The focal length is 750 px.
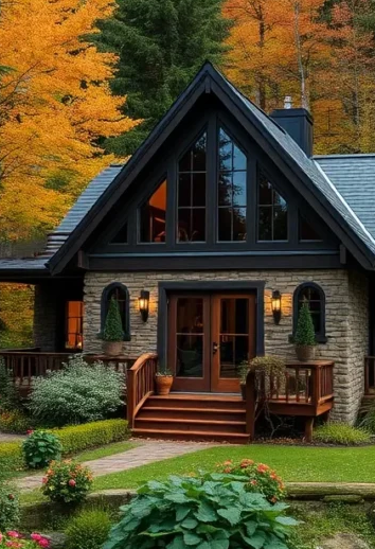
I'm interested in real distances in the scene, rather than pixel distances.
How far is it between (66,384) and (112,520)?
6211mm

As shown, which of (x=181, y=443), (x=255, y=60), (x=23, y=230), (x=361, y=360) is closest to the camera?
(x=181, y=443)

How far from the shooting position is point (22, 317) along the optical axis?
882 inches

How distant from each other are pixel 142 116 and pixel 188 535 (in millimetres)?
21652

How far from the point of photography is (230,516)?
18.4 feet

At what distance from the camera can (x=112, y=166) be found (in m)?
19.8

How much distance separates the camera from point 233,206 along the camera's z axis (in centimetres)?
1467

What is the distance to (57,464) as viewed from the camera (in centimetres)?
806

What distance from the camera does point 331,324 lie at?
13788 millimetres

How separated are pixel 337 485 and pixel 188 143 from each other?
8.63 m

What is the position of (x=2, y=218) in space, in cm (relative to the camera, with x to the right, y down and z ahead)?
(-457, -138, 1868)

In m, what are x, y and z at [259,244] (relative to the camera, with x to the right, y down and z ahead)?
(1.38, -0.58, 14.33)

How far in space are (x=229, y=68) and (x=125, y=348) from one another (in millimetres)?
16548

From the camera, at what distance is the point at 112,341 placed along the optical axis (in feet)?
48.6

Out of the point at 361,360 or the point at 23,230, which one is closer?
the point at 361,360

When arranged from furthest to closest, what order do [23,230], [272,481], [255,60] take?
1. [255,60]
2. [23,230]
3. [272,481]

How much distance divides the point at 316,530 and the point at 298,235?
24.2 ft

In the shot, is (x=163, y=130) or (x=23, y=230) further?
(x=23, y=230)

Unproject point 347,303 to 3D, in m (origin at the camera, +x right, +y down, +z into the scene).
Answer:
(3.00, 0.54, 13.80)

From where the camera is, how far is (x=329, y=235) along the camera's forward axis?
13.7 meters

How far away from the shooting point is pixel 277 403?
1285 centimetres

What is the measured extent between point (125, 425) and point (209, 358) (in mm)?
2347
